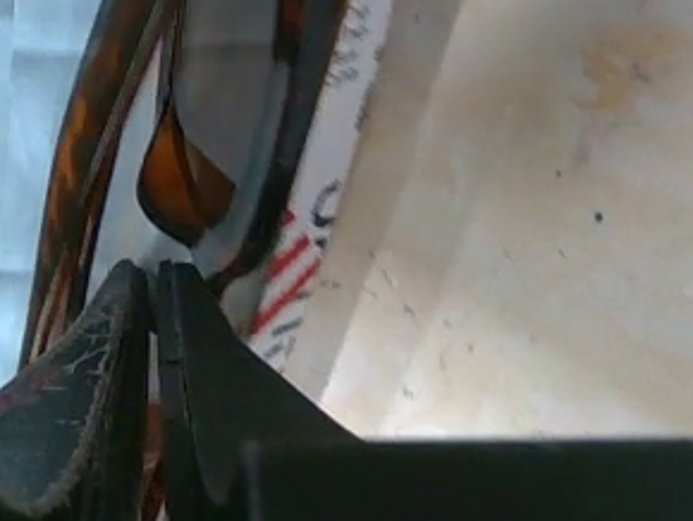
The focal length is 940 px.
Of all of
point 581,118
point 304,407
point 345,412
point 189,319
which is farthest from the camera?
point 345,412

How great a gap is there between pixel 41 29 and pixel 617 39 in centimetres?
8.3

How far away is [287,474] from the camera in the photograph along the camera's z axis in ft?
0.121

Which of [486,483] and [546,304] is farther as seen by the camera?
[546,304]

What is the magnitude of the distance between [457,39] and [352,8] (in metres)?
0.031

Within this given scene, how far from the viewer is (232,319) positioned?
0.137 m

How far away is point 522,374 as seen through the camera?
158 millimetres

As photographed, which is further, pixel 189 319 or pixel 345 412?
pixel 345 412

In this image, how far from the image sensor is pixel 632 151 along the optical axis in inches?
5.33

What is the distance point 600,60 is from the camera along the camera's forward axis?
0.132 meters

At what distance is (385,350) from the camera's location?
16.9 centimetres

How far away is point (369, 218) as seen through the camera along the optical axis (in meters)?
0.160

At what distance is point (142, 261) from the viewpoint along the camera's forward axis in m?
0.152

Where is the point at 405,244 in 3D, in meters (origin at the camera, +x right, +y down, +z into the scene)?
(0.009, -0.003, 0.159)

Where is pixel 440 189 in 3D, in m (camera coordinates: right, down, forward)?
(0.014, -0.011, 0.151)

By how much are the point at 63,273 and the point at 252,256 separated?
0.031m

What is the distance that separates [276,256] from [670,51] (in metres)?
0.058

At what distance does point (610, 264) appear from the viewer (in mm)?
144

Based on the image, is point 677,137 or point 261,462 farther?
point 677,137

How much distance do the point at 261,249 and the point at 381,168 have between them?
32 millimetres

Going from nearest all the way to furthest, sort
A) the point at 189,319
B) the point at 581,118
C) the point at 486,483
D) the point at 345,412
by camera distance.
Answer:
the point at 486,483, the point at 189,319, the point at 581,118, the point at 345,412

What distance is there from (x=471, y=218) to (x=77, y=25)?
6.7 cm

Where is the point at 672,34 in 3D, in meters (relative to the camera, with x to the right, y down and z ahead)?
(0.042, -0.029, 0.127)
